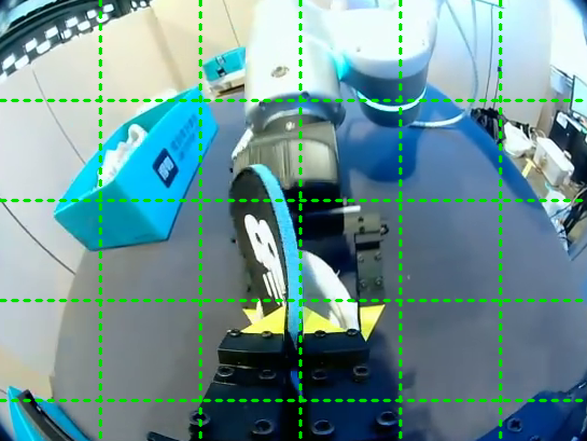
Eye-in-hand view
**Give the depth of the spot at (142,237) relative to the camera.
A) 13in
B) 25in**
A) 13in

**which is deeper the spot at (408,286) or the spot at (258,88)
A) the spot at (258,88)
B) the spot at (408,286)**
B) the spot at (408,286)

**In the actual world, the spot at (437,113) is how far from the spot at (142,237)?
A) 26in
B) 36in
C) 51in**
A) 26in

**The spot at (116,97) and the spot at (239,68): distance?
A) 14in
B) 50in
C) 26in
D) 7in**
B) 50in

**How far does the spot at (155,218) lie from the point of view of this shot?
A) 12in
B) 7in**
A) 12in

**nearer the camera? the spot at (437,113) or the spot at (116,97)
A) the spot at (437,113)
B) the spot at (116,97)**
A) the spot at (437,113)

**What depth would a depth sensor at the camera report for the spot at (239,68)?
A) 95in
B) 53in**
B) 53in

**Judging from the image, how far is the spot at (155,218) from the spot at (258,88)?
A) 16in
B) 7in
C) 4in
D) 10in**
D) 10in

